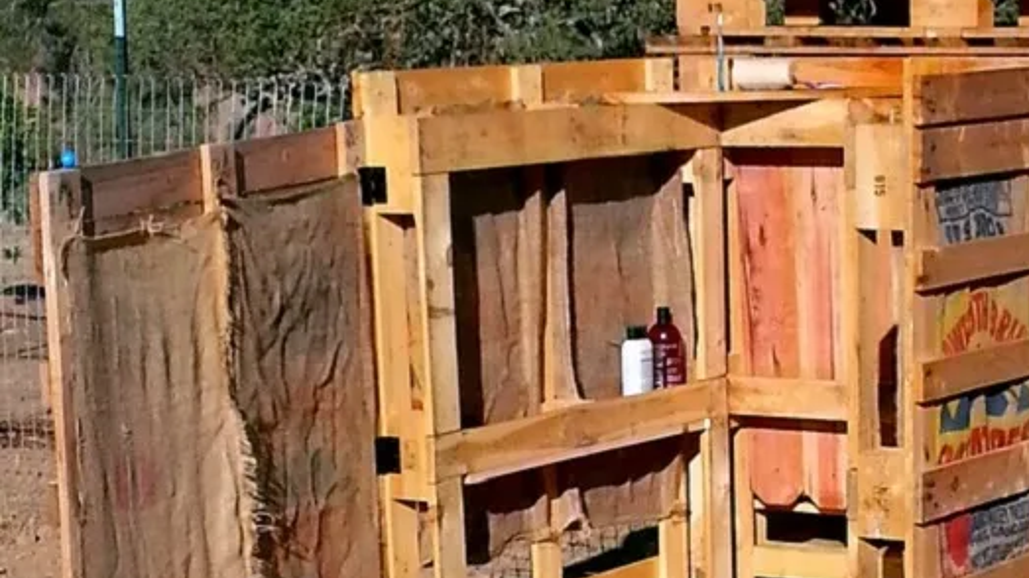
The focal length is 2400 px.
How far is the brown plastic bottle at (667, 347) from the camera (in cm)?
773.4
